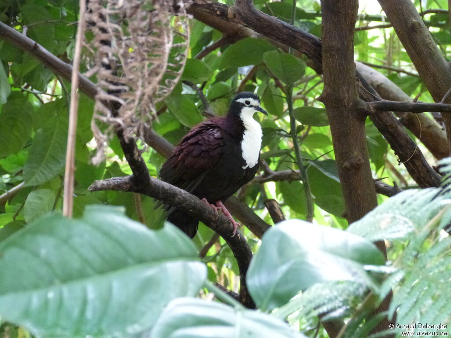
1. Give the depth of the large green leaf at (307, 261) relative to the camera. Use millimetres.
626 millimetres.
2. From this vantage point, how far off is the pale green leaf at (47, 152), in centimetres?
114.8 centimetres.
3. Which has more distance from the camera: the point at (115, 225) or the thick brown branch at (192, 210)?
The thick brown branch at (192, 210).
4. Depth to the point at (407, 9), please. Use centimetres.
114.3 centimetres.
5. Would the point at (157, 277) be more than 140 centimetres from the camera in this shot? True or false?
False.
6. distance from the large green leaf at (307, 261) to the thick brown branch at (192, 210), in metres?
0.426 metres.
